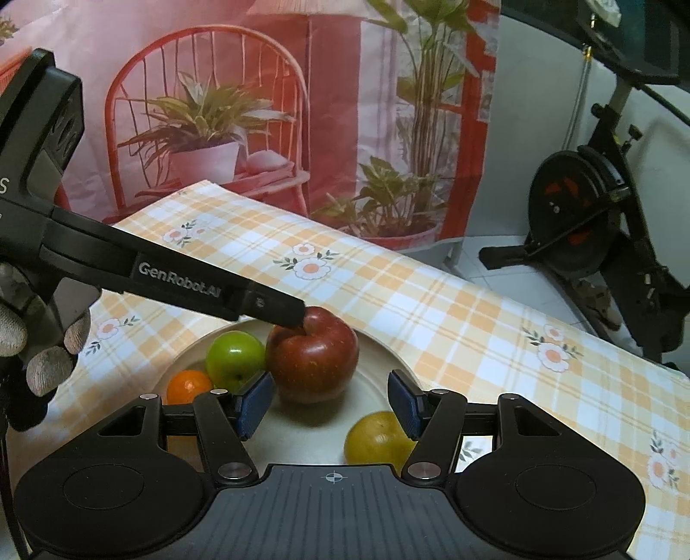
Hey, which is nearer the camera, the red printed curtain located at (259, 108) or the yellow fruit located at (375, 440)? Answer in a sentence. The yellow fruit is the nearer one.
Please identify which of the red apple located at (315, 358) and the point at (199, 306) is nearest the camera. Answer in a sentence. It looks like the point at (199, 306) is nearer.
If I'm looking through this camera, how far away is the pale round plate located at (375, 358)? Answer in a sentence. It's about 231mm away.
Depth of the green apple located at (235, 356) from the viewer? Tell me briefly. Around 204mm.
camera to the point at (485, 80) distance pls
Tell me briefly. About 601mm from the camera.
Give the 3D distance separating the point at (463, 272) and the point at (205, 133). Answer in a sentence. I'd say 982mm.
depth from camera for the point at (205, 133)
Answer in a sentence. I'd say 524mm.
